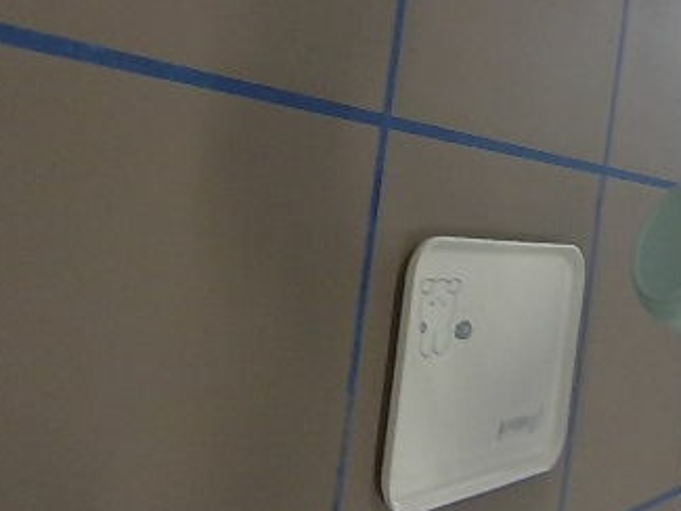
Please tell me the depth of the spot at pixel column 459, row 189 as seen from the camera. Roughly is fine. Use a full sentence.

The spot at pixel column 459, row 189 is at a depth of 32 in.

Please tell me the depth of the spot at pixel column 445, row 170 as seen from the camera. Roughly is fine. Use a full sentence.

The spot at pixel column 445, row 170 is at a depth of 31 in.

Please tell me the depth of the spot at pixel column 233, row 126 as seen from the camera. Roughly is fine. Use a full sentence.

The spot at pixel column 233, row 126 is at a depth of 23 in.

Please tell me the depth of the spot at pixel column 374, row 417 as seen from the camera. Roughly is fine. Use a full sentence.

The spot at pixel column 374, row 417 is at a depth of 30 in.

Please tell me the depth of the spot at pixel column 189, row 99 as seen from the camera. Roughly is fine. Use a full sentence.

The spot at pixel column 189, row 99 is at a depth of 22 in.

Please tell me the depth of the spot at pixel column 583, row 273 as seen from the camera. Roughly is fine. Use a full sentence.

The spot at pixel column 583, row 273 is at a depth of 40 in.

